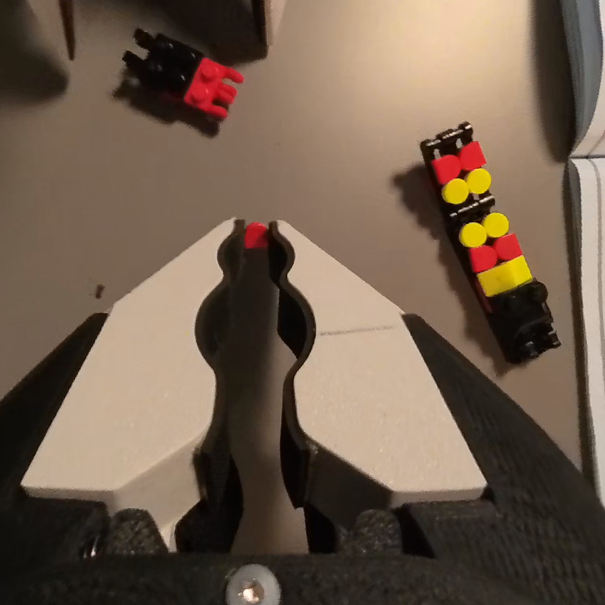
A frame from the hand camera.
Is the spot at pixel column 380, row 346 less than 40 mm away from where the picture was taken?
A. No B. Yes
Answer: A.
For this photo, is the spot at pixel column 156, row 227 or the spot at pixel column 435, row 357 closer to the camera?
A. the spot at pixel column 156, row 227 B. the spot at pixel column 435, row 357
Answer: B.
The spot at pixel column 102, row 156 closer than 200 mm to the lens?
A. No B. Yes
Answer: B.
In this picture, how far from the camera is the spot at pixel column 170, row 249?
A. 154 mm B. 292 mm
Answer: A.
Let me check the distance from the spot at pixel column 380, row 346 to the spot at pixel column 420, row 34.
A. 191 mm B. 127 mm
Answer: B.
How far off is the spot at pixel column 324, row 13 from whoever took this picture?
A. 266 mm B. 158 mm C. 450 mm D. 93 mm
Answer: B.
What's the range from the camera to the spot at pixel column 420, row 34?
A. 351 mm B. 759 mm C. 75 mm D. 162 mm
Answer: D.
